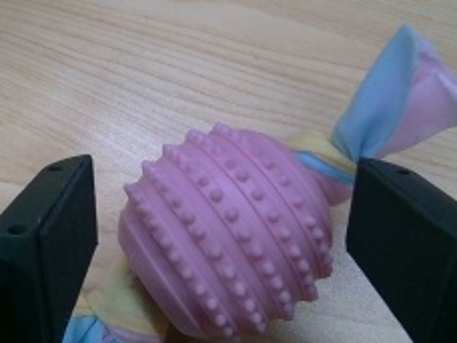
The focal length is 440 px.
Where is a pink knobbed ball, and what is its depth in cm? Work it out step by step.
Pixel: (225, 231)
Opposite edges: (170, 146), (289, 317)
Size in pixels = sqrt((289 - 170)^2 + (317 - 146)^2) = 208 px
True size: about 4.4 cm
Distance from the camera = focal length * true size / size in pixels = 440 * 4.4 / 208 = 9.3 cm
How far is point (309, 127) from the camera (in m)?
0.169
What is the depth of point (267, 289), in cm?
8.8
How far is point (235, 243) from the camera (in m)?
0.087
